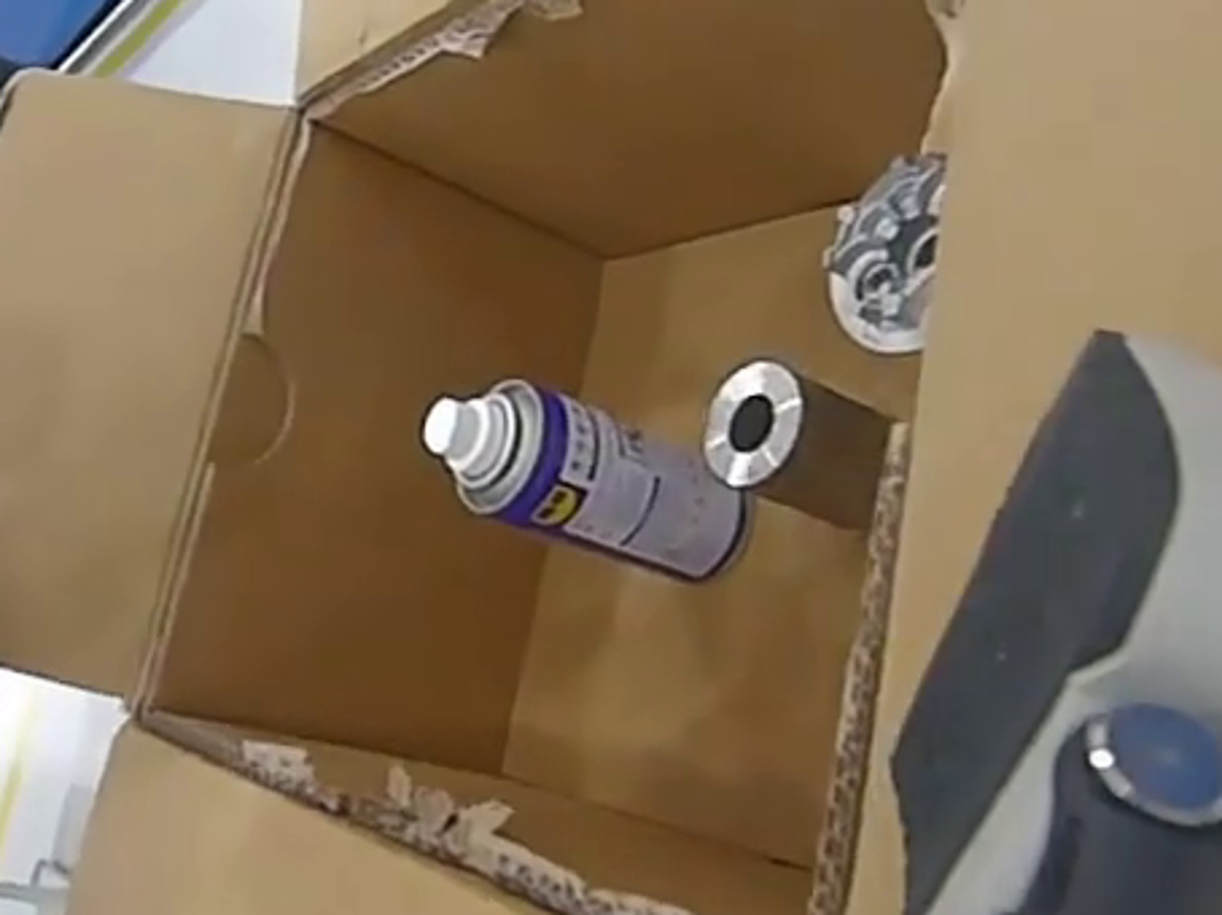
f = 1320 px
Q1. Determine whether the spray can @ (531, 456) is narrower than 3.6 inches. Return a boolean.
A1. True

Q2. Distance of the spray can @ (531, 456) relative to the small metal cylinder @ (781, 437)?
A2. 2.9 inches

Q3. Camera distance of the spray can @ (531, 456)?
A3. 15.5 inches

